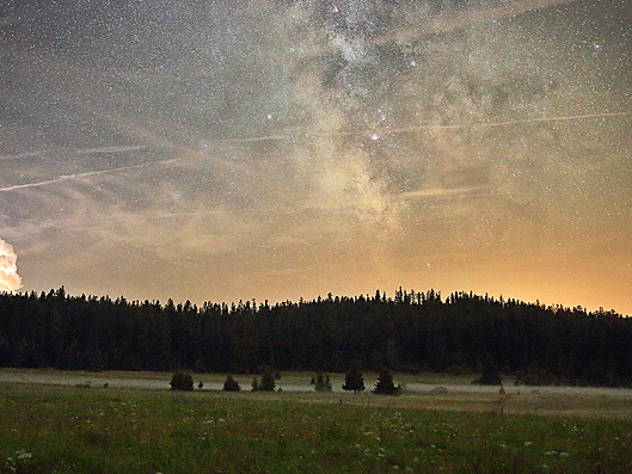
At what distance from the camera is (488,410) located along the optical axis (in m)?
43.7

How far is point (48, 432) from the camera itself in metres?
22.6

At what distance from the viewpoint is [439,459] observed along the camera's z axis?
69.3ft

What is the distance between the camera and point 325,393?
217 ft

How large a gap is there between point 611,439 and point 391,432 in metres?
7.40

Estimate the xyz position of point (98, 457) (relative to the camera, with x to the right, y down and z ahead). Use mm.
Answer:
(-6064, 6134, 19143)

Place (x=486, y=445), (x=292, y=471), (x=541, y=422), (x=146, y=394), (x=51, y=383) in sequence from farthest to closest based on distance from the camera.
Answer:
(x=51, y=383), (x=146, y=394), (x=541, y=422), (x=486, y=445), (x=292, y=471)

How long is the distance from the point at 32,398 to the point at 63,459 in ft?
70.2

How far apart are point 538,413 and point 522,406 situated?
9.64 meters

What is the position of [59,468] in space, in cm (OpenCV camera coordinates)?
(-673, 605, 1790)

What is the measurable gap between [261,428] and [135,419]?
208 inches

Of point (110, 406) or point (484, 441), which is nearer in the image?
point (484, 441)

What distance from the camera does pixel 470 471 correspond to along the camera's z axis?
1956cm

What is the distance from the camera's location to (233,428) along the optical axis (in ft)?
88.1

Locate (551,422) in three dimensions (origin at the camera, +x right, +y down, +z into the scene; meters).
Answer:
(10.37, 8.26, 33.47)

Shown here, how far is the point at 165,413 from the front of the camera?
32.4 m

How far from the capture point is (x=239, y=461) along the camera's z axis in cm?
1993

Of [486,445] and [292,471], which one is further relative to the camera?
[486,445]

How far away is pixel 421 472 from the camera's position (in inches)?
759

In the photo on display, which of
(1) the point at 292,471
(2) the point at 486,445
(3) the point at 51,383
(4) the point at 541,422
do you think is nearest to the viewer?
(1) the point at 292,471

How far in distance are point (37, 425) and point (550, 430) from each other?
64.0 ft

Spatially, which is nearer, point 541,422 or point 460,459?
point 460,459

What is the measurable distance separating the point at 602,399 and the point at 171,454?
50.2 metres
